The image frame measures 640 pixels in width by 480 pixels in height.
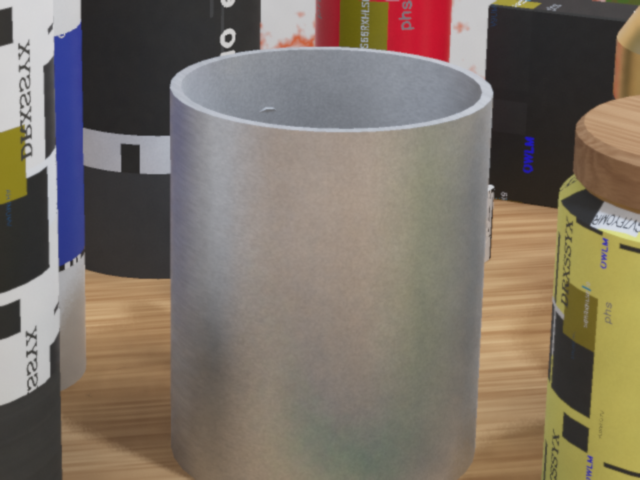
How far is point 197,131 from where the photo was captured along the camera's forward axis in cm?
57.8

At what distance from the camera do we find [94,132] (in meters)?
0.756

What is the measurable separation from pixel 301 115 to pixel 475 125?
0.269ft

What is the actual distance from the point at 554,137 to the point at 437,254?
0.274 metres

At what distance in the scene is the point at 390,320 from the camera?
0.580 m

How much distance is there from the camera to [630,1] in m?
2.709

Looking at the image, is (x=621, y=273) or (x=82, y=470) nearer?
(x=621, y=273)

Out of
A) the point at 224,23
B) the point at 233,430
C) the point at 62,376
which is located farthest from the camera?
the point at 224,23

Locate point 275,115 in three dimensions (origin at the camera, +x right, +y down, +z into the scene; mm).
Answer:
(-14, -38, 646)

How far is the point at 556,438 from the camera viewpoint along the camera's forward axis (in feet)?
1.835

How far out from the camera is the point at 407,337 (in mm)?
584

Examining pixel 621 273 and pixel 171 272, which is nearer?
pixel 621 273

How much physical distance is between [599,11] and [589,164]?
30.9cm

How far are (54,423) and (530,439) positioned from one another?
14.9 centimetres

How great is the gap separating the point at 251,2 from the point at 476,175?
0.637 feet

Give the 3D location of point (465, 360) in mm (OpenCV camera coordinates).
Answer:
(42, 34, 606)

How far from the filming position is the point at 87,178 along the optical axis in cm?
76.4

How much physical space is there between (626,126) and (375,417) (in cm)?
11.0

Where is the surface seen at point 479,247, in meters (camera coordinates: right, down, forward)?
(0.045, 0.002, 0.602)

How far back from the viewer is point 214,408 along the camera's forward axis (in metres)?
0.599

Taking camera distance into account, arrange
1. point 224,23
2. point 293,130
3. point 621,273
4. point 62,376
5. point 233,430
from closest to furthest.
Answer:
point 621,273 → point 293,130 → point 233,430 → point 62,376 → point 224,23

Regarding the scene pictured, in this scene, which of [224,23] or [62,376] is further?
[224,23]

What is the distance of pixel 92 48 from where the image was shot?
74.6 cm
